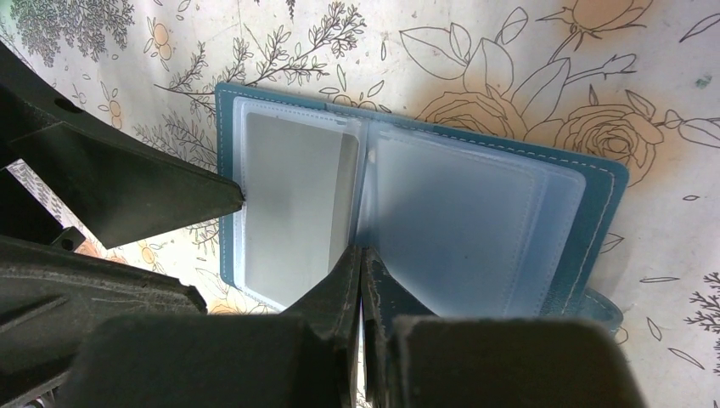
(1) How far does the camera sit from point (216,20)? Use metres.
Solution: About 0.156 m
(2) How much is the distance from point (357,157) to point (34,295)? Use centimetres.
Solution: About 10.5 cm
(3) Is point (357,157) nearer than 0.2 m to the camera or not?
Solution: Yes
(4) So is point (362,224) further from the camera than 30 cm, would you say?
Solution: No
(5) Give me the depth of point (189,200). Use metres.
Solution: About 0.162 m
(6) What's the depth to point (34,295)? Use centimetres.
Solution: About 9.9 cm
